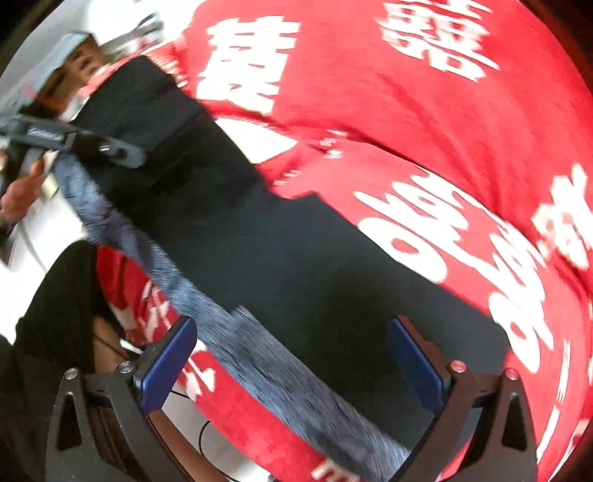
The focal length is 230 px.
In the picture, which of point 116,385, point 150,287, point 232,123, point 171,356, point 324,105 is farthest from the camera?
point 232,123

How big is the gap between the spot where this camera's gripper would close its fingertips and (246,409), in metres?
0.12

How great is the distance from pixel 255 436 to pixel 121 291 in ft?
1.04

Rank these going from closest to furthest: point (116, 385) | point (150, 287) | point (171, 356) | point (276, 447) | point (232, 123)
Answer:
point (116, 385) → point (171, 356) → point (276, 447) → point (150, 287) → point (232, 123)

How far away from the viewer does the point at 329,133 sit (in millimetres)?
469

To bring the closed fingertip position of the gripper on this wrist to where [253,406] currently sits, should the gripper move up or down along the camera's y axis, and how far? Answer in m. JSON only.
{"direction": "down", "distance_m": 0.101}

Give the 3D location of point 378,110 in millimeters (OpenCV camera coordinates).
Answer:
(167, -273, 356)

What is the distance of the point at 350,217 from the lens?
286 mm

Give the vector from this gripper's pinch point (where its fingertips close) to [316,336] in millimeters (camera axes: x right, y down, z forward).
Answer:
(19, 31, 44)

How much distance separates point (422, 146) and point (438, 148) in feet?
0.10

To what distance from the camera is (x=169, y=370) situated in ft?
0.25

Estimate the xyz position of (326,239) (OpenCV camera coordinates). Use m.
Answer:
(0.035, -0.013, 0.229)

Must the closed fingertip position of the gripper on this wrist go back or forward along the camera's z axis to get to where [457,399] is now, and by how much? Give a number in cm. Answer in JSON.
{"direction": "back", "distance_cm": 8.3}

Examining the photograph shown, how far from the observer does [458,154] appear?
29.2cm

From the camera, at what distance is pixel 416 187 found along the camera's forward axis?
1.142 ft

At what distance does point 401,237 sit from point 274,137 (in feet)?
1.21

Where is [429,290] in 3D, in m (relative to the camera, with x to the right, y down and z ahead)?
(0.129, 0.035, 0.184)

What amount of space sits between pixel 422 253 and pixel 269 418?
0.793ft

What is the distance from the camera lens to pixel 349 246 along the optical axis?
22.3 cm

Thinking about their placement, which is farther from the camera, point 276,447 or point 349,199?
point 349,199

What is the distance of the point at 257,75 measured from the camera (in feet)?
1.52

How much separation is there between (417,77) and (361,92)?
0.12 meters

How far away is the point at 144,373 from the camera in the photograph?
6.1 cm

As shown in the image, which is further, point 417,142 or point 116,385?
point 417,142

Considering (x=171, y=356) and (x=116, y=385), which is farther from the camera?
(x=171, y=356)

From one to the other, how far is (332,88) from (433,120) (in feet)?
0.73

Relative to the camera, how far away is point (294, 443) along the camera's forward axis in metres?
0.15
